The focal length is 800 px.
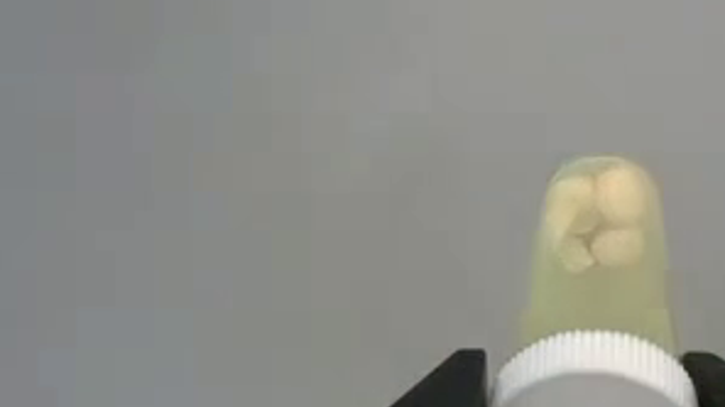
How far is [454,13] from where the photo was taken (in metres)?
0.209

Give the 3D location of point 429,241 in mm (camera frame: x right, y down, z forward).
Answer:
(19, 11, 221)

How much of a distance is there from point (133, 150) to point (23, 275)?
0.041m

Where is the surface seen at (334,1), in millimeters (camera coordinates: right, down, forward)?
(-6, -50, 206)

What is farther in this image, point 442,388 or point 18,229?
point 18,229

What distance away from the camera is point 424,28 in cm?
20.9

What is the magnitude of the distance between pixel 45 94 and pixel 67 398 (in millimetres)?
77

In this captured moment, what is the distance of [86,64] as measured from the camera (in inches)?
8.01

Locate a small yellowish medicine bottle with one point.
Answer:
(598, 253)

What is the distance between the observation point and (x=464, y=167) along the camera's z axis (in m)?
0.218

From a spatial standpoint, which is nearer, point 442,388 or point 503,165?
point 442,388

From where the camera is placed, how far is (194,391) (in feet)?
0.728

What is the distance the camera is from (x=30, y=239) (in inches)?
8.26

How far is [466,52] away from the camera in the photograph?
21.2cm

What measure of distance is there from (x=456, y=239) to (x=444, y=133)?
0.097ft

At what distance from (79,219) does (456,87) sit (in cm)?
10.0

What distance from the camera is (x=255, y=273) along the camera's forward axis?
21.7 cm
